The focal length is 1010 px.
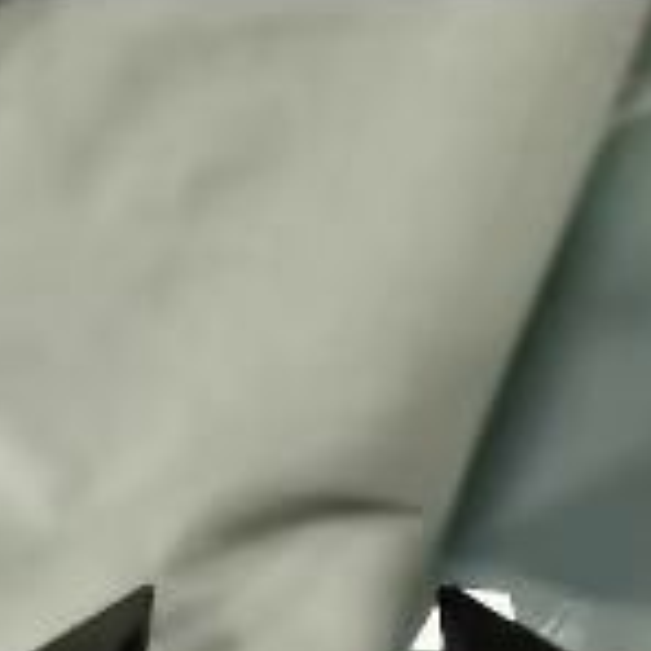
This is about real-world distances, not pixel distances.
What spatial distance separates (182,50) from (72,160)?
36 mm

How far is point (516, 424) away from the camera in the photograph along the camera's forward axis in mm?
156

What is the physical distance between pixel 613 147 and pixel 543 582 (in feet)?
0.233

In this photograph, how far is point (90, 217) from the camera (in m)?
0.193

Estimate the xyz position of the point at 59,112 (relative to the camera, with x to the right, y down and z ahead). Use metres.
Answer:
(-0.050, -0.040, 0.191)

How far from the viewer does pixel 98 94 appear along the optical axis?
18.4cm

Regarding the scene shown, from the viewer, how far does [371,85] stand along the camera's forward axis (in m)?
0.152

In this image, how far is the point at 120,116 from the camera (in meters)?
0.183

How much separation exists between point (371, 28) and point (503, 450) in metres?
0.067

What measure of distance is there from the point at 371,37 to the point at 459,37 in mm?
14

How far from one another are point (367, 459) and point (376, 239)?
0.129 ft

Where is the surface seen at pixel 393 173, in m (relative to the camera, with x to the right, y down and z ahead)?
(0.010, -0.023, 0.154)

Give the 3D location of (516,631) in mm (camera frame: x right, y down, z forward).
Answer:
(32, 51, 164)

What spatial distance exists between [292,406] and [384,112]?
5.5 centimetres

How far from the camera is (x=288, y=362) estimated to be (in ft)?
0.579

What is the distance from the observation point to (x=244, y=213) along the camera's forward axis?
17.3cm

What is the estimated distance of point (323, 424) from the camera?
6.94 inches

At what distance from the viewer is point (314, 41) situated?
15.5cm
